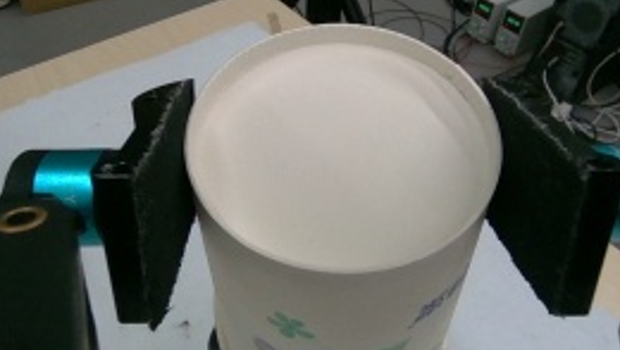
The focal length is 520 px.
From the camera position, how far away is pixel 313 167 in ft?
0.296

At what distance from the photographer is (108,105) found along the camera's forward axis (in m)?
0.507

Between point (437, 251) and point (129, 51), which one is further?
point (129, 51)

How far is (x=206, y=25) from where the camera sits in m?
0.623

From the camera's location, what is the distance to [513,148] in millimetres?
93

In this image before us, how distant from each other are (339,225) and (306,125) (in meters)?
0.021

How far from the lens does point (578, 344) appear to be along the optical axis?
0.361m

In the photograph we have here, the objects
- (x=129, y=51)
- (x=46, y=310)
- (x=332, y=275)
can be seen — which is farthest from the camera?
(x=129, y=51)

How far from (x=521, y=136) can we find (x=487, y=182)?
1.1cm

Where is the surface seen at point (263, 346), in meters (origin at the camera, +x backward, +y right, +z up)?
(-0.103, -0.009, -0.033)

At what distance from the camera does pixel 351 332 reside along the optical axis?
91 mm

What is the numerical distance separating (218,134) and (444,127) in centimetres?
4.1

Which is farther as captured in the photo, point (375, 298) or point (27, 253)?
point (375, 298)

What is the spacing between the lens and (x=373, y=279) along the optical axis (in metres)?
0.080

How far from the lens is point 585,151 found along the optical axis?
7.8 centimetres

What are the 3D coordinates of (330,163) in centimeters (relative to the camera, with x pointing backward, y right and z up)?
(-9.1, 0.3, 0.2)

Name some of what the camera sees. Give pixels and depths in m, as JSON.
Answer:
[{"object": "top paper cup", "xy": [339, 141], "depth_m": 0.093}]

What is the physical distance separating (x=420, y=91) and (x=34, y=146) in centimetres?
45.9
